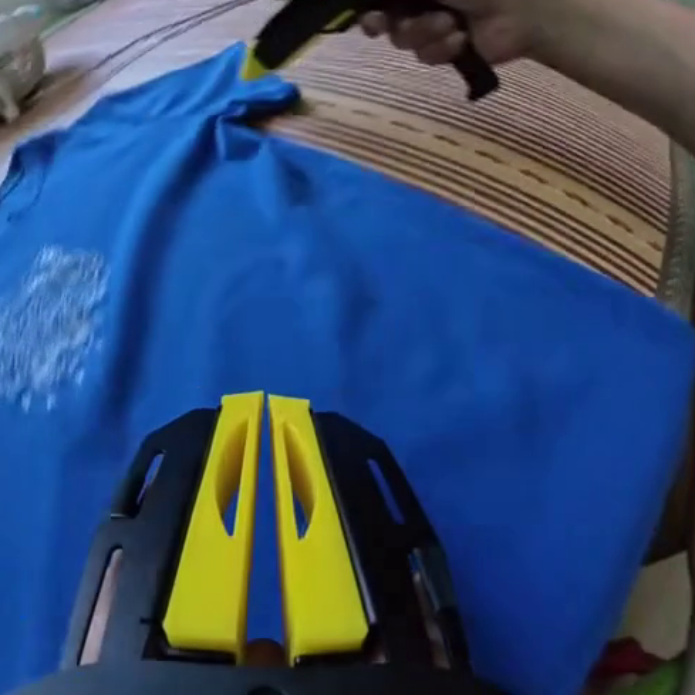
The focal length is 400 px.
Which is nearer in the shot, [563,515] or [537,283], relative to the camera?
[563,515]

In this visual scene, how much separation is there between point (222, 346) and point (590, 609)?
0.391 metres

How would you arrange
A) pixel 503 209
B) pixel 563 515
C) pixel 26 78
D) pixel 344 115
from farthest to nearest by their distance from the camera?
pixel 26 78 → pixel 344 115 → pixel 503 209 → pixel 563 515

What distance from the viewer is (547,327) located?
364mm

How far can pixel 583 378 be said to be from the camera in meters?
0.342

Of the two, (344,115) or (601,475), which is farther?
(344,115)

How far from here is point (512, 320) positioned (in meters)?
0.366

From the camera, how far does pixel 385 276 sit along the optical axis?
384mm

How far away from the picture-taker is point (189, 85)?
1.934 feet

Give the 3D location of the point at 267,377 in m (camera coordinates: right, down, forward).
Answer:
(-0.066, 0.024, 0.332)

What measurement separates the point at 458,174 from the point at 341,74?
31.1cm

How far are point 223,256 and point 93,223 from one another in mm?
202

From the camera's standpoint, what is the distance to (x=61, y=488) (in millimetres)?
270

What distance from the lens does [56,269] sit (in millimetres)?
390

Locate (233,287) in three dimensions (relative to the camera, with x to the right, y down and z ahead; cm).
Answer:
(-10.7, -5.9, 37.4)

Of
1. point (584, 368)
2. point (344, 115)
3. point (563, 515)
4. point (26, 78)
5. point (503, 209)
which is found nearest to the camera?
point (563, 515)

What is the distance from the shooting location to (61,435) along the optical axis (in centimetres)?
29.4

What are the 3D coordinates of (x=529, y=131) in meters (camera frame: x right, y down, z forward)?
(0.271, -0.309, 0.518)

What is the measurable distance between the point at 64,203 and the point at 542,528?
0.669 m

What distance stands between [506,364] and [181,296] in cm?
30.9

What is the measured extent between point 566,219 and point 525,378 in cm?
22.1

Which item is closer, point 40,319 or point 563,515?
point 563,515

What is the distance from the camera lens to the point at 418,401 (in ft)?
1.076
